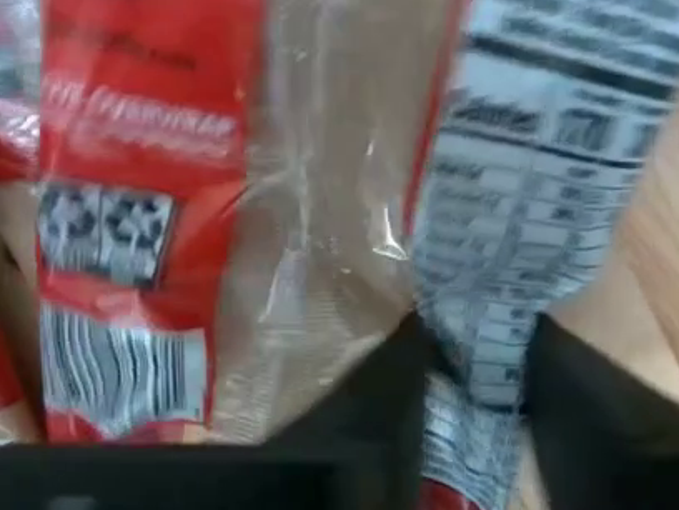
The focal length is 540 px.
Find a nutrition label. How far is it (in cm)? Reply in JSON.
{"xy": [596, 14], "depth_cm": 7.8}
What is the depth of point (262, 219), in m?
0.094
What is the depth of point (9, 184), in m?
0.094
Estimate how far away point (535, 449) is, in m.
0.088
